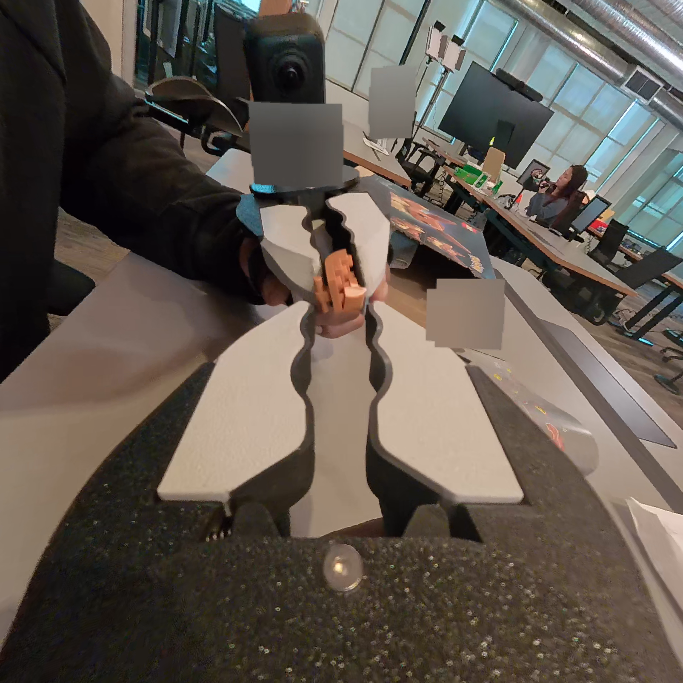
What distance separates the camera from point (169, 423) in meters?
0.077

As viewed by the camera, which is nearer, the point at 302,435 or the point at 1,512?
the point at 302,435

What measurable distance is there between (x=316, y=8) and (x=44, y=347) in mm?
6516

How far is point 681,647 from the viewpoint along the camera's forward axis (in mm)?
237

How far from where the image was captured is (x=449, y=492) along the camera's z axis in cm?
6.5

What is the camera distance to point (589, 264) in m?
2.420

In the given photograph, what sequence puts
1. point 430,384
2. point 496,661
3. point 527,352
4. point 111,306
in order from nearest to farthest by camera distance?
point 496,661 < point 430,384 < point 111,306 < point 527,352

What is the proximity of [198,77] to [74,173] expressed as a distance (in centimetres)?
376.2

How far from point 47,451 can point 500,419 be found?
21.0 cm

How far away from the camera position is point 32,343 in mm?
244

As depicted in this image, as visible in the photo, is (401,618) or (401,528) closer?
(401,618)

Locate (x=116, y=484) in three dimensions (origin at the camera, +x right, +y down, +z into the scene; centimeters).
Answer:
(-4.2, 2.6, 6.5)

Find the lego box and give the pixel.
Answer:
[441,227]

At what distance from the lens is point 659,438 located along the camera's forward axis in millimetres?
462

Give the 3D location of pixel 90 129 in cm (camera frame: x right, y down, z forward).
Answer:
(-20.7, -17.5, 27.8)

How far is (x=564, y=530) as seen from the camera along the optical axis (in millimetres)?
59

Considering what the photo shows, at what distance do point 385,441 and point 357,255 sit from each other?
10.1 cm

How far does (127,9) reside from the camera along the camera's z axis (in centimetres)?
292.0
